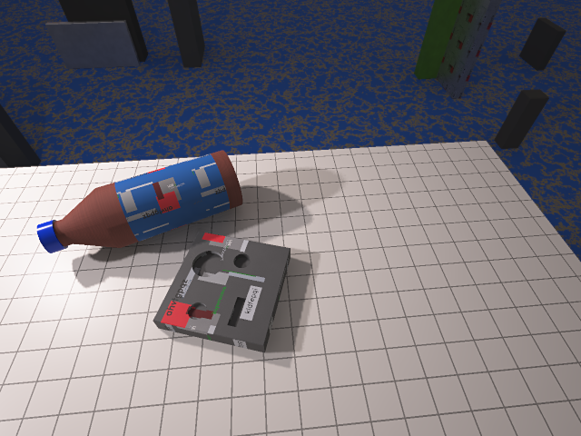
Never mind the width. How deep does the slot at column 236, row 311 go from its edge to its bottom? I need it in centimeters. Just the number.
0.4
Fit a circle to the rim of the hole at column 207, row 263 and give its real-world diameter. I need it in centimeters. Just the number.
3.0
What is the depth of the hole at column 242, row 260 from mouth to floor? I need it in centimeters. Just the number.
0.6
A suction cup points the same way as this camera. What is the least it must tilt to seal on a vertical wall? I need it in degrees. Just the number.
49
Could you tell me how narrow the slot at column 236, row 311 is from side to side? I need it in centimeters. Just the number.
0.8
